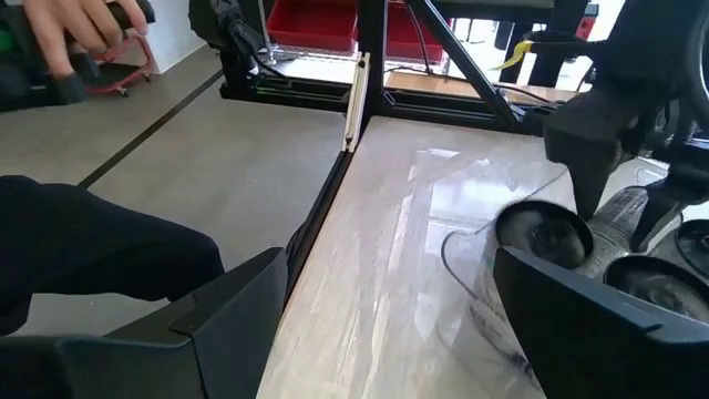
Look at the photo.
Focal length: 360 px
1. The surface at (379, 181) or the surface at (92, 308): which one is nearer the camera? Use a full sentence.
Comparing the surface at (379, 181) and the surface at (92, 308), the smaller distance from the camera belongs to the surface at (379, 181).
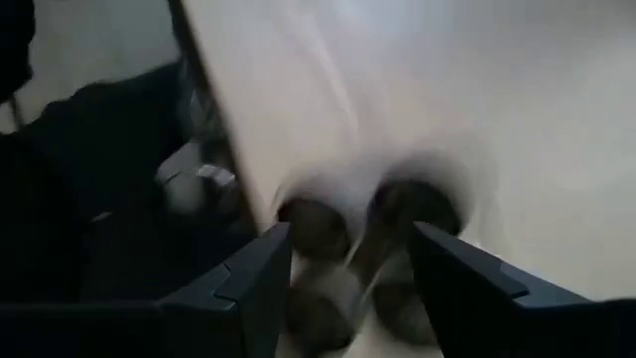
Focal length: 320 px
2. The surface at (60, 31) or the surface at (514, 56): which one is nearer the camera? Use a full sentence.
Comparing the surface at (60, 31) and the surface at (514, 56), the smaller distance from the camera belongs to the surface at (514, 56).
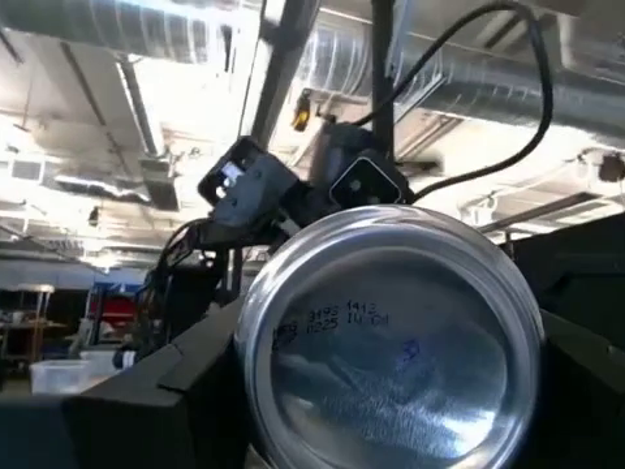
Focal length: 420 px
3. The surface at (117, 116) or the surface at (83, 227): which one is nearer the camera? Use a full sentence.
Comparing the surface at (117, 116) and the surface at (83, 227), the smaller distance from the camera belongs to the surface at (117, 116).
